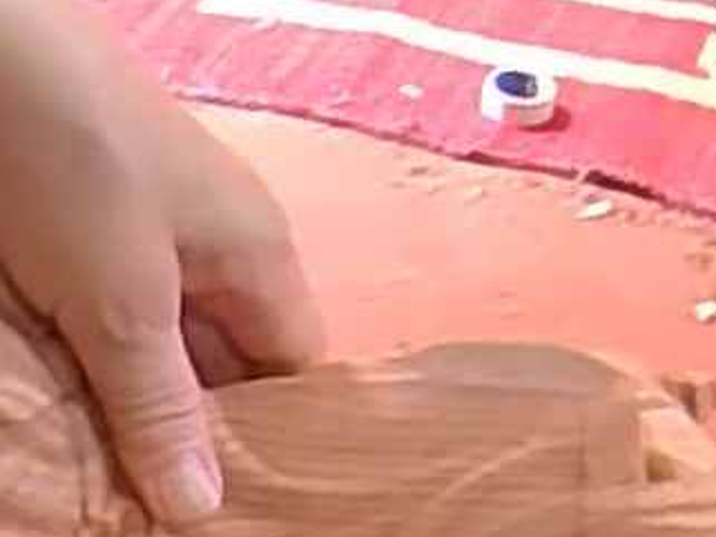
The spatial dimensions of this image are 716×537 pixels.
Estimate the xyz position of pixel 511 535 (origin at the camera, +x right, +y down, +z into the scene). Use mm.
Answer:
(34, 60, 385)

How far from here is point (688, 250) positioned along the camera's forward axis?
1.009 metres

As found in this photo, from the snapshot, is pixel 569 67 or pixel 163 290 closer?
pixel 163 290

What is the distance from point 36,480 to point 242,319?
68 mm

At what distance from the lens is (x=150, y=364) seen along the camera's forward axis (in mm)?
355

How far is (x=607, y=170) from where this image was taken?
1.059 meters

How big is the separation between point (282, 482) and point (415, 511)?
1.22 inches

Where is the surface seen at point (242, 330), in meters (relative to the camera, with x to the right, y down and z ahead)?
(-0.027, 0.015, 0.395)

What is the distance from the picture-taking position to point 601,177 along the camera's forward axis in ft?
3.464

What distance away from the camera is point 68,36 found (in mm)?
329

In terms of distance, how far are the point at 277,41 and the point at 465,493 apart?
0.859m

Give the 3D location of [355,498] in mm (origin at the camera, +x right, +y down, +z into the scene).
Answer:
(-1, 52, 385)

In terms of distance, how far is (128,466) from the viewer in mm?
365

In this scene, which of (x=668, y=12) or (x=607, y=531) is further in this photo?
(x=668, y=12)

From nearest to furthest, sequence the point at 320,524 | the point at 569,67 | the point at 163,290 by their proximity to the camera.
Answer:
the point at 163,290, the point at 320,524, the point at 569,67

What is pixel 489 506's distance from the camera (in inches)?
15.17

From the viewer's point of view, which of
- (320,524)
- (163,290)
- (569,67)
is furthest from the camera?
(569,67)

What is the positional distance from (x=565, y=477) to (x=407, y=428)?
1.46 inches

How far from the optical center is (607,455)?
38.9 cm

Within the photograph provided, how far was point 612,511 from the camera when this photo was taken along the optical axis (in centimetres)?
38.7

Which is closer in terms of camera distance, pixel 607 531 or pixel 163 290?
pixel 163 290

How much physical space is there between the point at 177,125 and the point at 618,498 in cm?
13.1

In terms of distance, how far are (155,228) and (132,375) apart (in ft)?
0.113
